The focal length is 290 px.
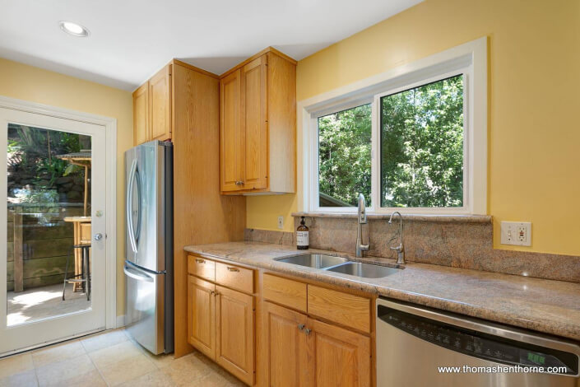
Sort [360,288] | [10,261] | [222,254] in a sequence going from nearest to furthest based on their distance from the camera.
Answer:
1. [360,288]
2. [222,254]
3. [10,261]

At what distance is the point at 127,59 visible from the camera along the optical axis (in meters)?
2.43

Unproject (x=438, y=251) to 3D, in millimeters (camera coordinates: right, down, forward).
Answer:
(822, 322, 1620)

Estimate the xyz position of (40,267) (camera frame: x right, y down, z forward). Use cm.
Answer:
(-219, 65, 257)

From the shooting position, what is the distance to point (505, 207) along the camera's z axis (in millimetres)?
1446

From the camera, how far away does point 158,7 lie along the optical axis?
1.79 metres

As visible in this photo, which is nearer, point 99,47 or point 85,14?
point 85,14

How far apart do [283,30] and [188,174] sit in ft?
4.38

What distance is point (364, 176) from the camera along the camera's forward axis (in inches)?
84.2

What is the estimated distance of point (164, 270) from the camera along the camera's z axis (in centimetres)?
233

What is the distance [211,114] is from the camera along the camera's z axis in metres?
2.64

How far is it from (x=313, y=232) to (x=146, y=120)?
1918 millimetres

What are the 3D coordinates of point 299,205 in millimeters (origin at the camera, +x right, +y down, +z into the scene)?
(75, 98, 2406)

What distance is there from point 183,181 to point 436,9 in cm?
212

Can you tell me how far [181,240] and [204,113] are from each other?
3.70 feet

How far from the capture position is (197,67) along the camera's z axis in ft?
8.37

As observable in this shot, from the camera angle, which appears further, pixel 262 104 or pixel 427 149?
pixel 262 104

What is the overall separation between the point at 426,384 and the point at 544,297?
53 cm

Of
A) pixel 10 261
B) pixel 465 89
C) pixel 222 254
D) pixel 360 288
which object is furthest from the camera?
pixel 10 261

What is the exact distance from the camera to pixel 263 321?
68.6 inches

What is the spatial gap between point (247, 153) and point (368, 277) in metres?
1.32

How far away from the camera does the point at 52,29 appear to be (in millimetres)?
1985

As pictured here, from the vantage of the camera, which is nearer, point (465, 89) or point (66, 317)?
point (465, 89)
